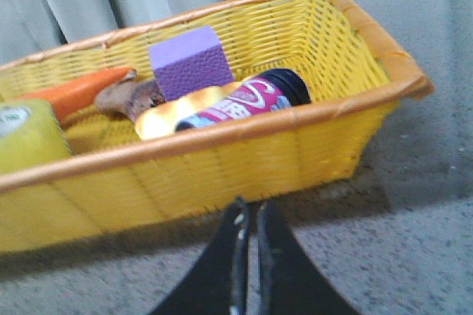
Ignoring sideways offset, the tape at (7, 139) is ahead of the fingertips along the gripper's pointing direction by 181 mm.
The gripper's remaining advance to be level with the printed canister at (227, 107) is 137 mm.
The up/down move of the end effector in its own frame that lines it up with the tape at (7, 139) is 50 mm down.
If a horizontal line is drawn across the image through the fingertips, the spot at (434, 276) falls below it.
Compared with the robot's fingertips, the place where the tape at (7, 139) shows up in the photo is higher.
